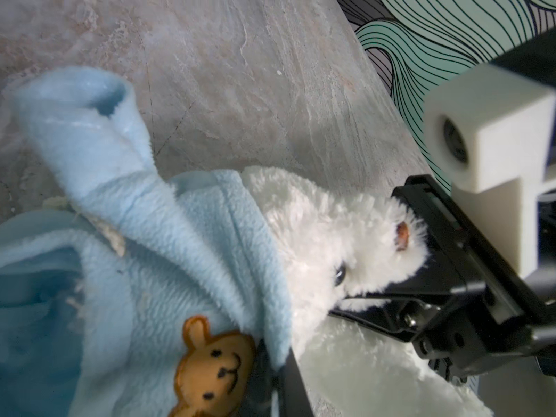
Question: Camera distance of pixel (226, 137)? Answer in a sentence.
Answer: From the viewpoint of this photo, pixel (226, 137) is 25.5 cm away.

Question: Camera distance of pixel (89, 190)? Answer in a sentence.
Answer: From the viewpoint of this photo, pixel (89, 190) is 6.6 cm away.

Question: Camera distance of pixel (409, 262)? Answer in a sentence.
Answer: From the viewpoint of this photo, pixel (409, 262) is 11.2 cm away.

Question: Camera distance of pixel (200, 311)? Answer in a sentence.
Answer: From the viewpoint of this photo, pixel (200, 311) is 7.7 cm away.

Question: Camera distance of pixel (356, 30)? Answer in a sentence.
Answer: From the viewpoint of this photo, pixel (356, 30) is 60.0 cm away.

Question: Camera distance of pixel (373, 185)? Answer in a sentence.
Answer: From the viewpoint of this photo, pixel (373, 185) is 40.1 cm away.

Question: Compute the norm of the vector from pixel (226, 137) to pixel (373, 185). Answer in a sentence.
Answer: From pixel (226, 137) to pixel (373, 185) it is 26.4 cm.

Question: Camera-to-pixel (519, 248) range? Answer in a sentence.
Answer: Pixel (519, 248) sits 10.1 cm from the camera.

